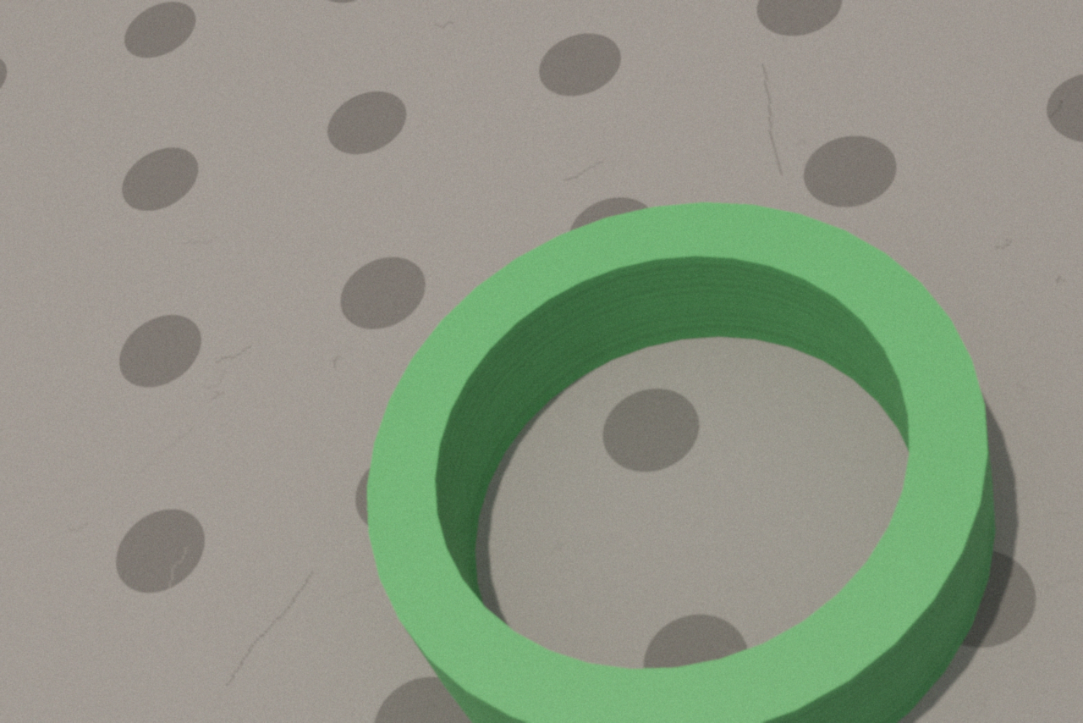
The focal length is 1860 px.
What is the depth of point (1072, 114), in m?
0.341
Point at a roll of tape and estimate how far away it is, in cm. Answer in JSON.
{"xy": [631, 309], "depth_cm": 32.6}
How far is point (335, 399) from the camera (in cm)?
34.6
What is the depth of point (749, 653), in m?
0.270
